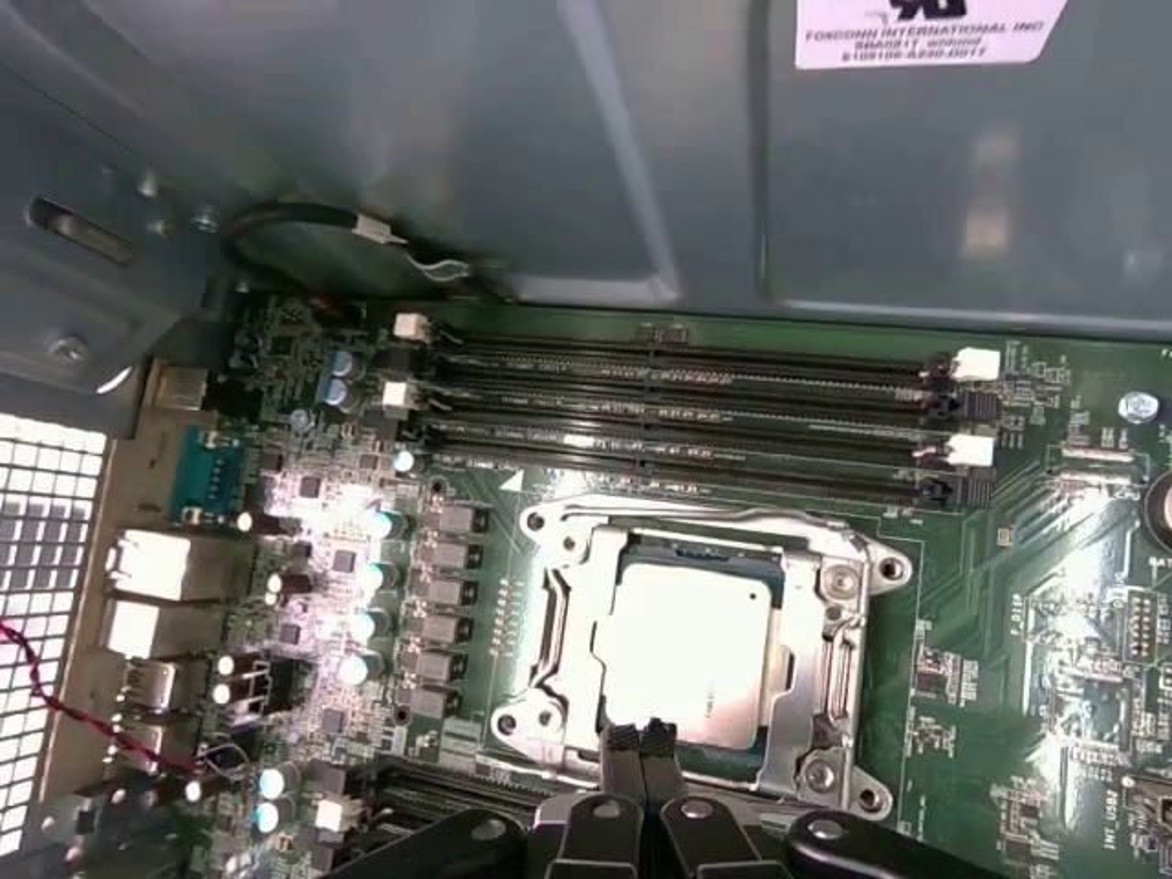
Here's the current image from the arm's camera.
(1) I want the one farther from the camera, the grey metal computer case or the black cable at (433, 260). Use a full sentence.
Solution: Given the grey metal computer case and the black cable at (433, 260), the farther one from the lens is the black cable.
